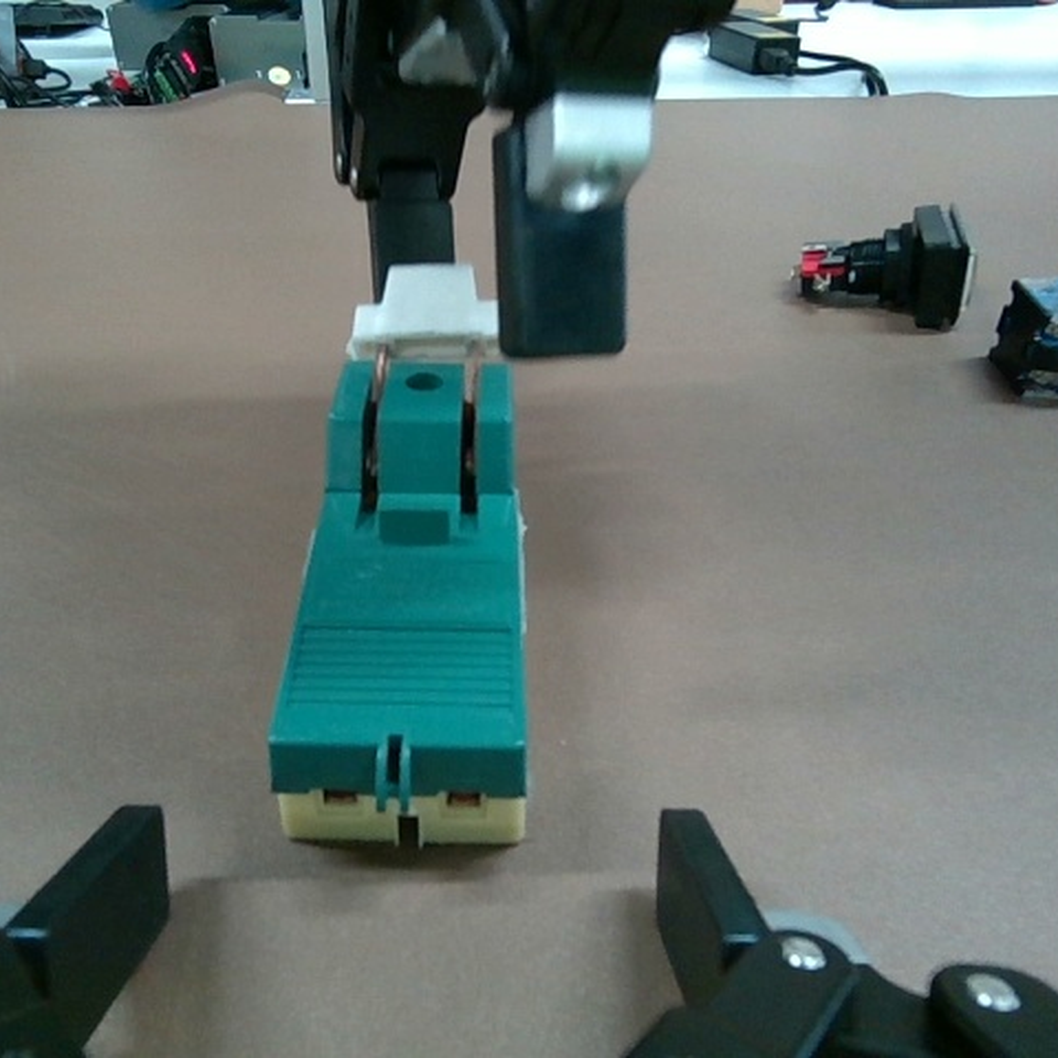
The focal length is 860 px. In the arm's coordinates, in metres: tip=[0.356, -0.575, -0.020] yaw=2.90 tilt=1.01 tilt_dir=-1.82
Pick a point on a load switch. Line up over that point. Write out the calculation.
Load switch: pixel (406, 640)
Spot straight below the gripper: (409, 861)
Gap right in the image ≈ 0.000 m
Gap up in the image ≈ 0.022 m
Image right, in the arm's axes = (cos(yaw), sin(yaw)) = (cos(2.90), sin(2.90)) = (-0.971, 0.239)
Image up, in the arm's axes = (-sin(yaw), cos(yaw)) = (-0.239, -0.971)
Move = gap right · image right + gap up · image up = 0.000 · (-0.971, 0.239) + 0.022 · (-0.239, -0.971) = (-0.005, -0.021) m
Target = tip + move = (0.356, -0.575) + (-0.005, -0.021) = (0.351, -0.596) m
Distance to move = √((-0.005)² + (-0.021)²) = 0.022 m
Lined up before moving (within 0.02 m)? 0.022 ≥ 0.02, so no
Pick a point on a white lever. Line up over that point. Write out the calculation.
White lever: pixel (419, 311)
Spot straight below the gripper: (409, 861)
Gap right in the image ≈ 0.001 m
Gap up in the image ≈ 0.113 m
Image right, in the arm's axes = (cos(yaw), sin(yaw)) = (cos(2.90), sin(2.90)) = (-0.971, 0.239)
Image up, in the arm's axes = (-sin(yaw), cos(yaw)) = (-0.239, -0.971)
Move = gap right · image right + gap up · image up = 0.001 · (-0.971, 0.239) + 0.113 · (-0.239, -0.971) = (-0.028, -0.109) m
Target = tip + move = (0.356, -0.575) + (-0.028, -0.109) = (0.328, -0.684) m
Distance to move = √((-0.028)² + (-0.109)²) = 0.113 m
Lined up before moving (within 0.02 m)? 0.113 ≥ 0.02, so no
